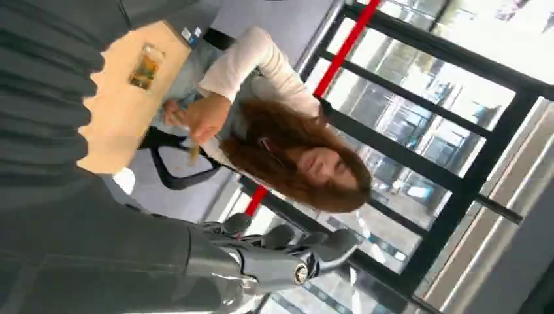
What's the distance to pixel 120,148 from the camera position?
24.4 inches
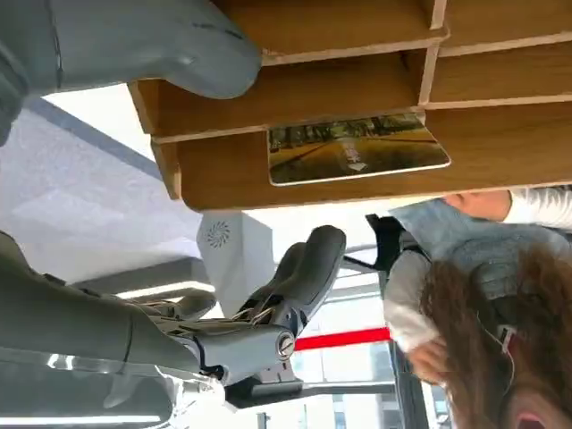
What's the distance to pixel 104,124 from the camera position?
12.4 inches
